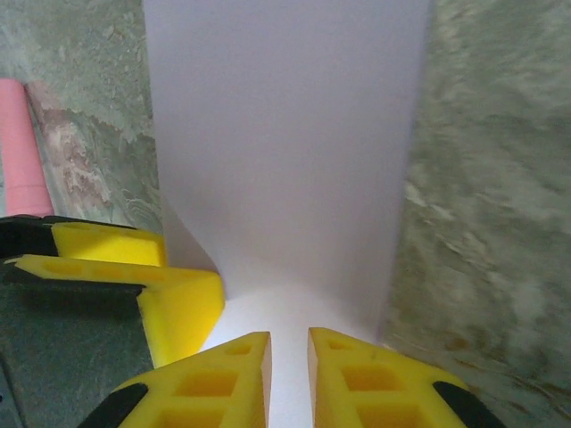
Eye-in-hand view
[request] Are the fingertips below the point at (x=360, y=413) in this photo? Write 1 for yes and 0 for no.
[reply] 0
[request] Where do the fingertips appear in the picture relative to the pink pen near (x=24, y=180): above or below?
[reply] below
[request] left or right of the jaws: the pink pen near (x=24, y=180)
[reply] left
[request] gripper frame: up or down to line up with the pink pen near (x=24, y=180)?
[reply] down
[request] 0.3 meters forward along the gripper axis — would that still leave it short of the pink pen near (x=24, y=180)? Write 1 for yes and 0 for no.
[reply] 0
